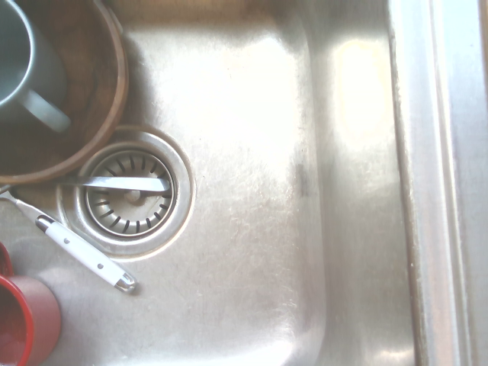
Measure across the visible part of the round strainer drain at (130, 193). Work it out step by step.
Physical size ≈ 7.6 cm
Opposite edges: (86, 193), (173, 193)
Size in the image = 173 - 86 = 87 px
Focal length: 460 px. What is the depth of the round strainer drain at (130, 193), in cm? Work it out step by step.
Depth = focal length * physical size / size in the image = 460 * 7.6 / 87 = 40.2 cm
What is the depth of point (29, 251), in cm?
39.8
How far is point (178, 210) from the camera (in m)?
0.40
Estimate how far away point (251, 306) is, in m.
0.39
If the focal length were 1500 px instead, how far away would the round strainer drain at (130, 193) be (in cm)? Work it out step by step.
Depth = focal length * physical size / size in the image = 1500 * 7.6 / 87 = 131.0 cm
